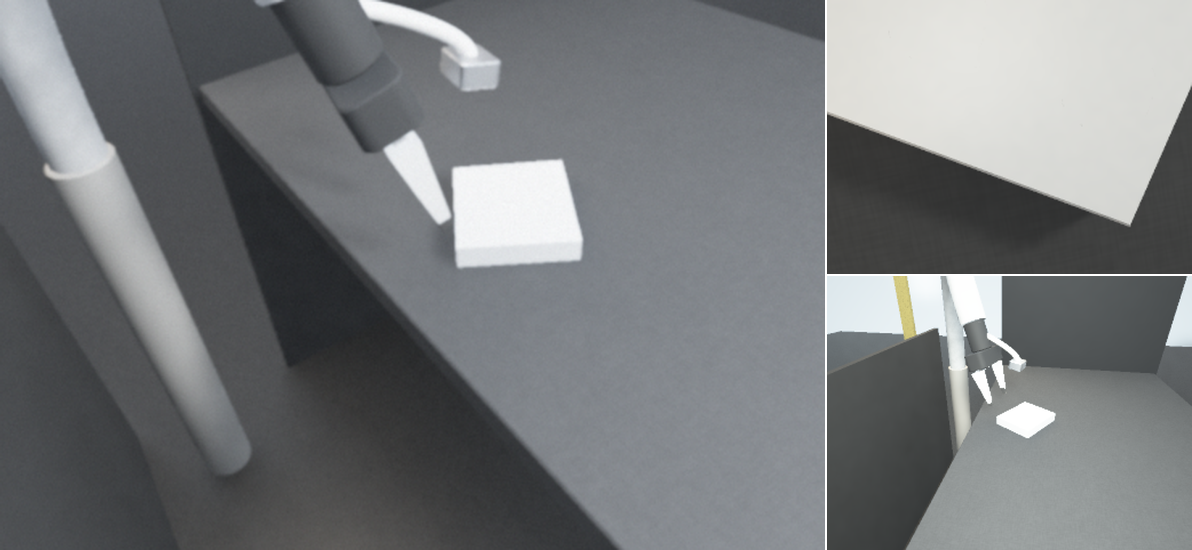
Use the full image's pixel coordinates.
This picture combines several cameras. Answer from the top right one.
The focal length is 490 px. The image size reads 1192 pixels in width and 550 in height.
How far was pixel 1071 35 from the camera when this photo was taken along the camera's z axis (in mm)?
140

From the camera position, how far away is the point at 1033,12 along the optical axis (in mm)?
139

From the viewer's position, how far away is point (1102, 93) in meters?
0.14

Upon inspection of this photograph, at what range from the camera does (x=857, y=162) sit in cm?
16.3

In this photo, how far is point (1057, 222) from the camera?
0.566ft

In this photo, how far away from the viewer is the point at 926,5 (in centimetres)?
13.5

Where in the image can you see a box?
(976,33)

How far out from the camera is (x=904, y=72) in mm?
137

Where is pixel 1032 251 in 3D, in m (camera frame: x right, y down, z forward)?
(0.008, 0.041, 0.173)

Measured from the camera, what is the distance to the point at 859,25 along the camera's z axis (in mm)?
134
